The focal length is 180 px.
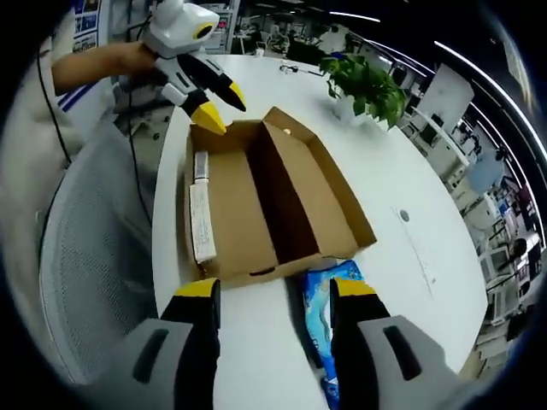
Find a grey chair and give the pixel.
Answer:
(90,256)

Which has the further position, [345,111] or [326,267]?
[345,111]

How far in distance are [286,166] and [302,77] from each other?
1029mm

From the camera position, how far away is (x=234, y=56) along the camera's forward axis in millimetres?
1099

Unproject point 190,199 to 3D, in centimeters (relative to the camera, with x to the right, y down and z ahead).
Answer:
(-12.4, -0.3, 24.4)

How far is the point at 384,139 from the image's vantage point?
0.668 m

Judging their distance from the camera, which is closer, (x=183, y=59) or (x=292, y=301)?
(x=183, y=59)

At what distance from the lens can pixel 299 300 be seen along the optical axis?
0.825 ft

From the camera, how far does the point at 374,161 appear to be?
20.85 inches

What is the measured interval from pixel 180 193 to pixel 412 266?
546mm

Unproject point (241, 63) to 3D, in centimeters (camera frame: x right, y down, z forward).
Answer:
(-22.8, -95.0, 95.6)

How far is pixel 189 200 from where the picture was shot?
0.793ft

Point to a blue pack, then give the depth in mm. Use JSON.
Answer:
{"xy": [325, 312], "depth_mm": 209}

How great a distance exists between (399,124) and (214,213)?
2.749 m

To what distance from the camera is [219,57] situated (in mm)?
1038

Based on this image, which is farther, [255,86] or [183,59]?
[255,86]

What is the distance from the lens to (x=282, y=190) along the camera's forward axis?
29.1cm

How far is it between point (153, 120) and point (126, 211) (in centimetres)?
204.1

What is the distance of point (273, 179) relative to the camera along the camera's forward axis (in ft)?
1.037
